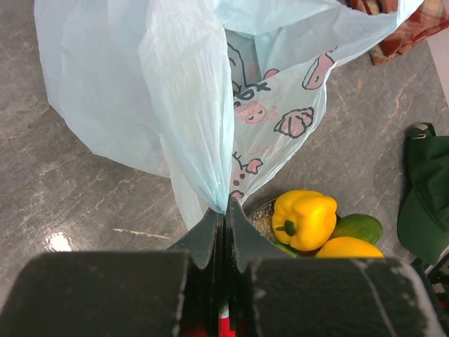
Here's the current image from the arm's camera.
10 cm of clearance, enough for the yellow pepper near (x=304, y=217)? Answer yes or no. Yes.
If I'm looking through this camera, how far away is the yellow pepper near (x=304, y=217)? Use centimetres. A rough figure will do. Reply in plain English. About 34 cm.
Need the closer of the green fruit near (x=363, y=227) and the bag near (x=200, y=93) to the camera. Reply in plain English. Should be the bag.
